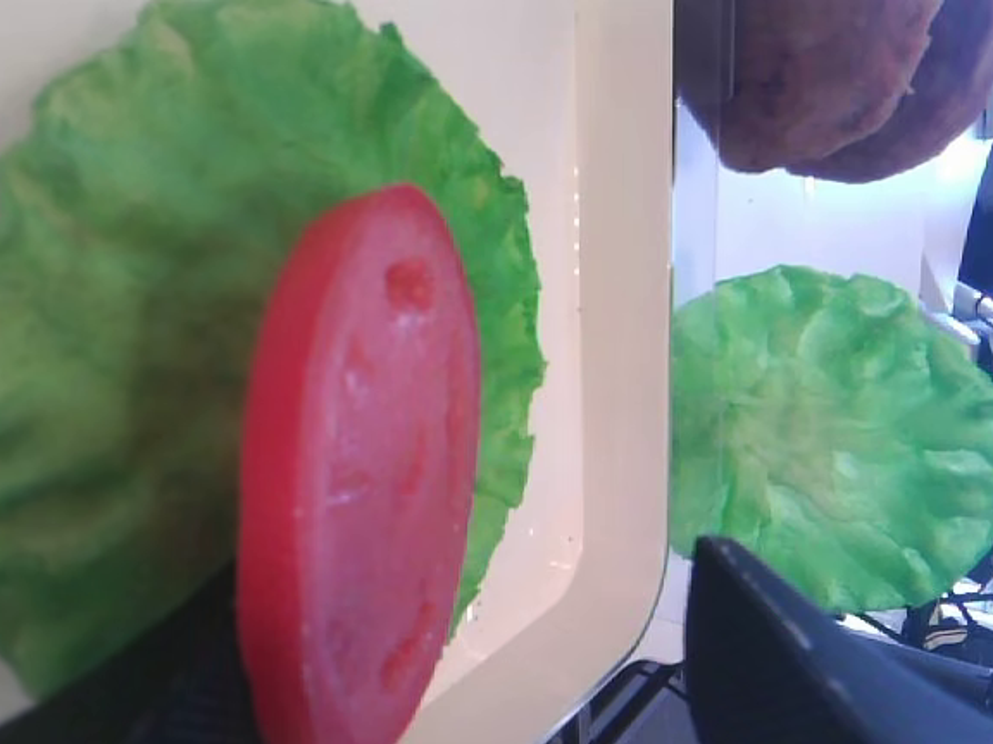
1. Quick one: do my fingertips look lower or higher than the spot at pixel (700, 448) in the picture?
Lower.
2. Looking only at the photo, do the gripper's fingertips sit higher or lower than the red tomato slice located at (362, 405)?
Lower.
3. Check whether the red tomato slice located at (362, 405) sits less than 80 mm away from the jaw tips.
Yes.
